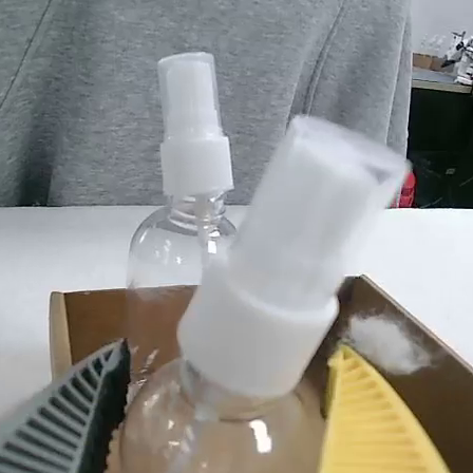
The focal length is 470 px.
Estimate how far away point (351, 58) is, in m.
0.385
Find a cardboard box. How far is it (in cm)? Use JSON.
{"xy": [457, 407], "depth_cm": 18.0}
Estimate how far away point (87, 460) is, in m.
0.085
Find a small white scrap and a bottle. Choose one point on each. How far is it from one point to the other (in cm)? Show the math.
Small white scrap: at (382, 340), depth: about 21.7 cm
Bottle: at (185, 232), depth: about 15.9 cm
Difference across the image: about 10.3 cm
Depth difference = 21.7 - 15.9 = 5.8 cm
Total distance = sqrt(difference across the image^2 + depth difference^2) = sqrt(10.3^2 + 5.8^2) = 11.8 cm
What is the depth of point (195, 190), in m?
0.151
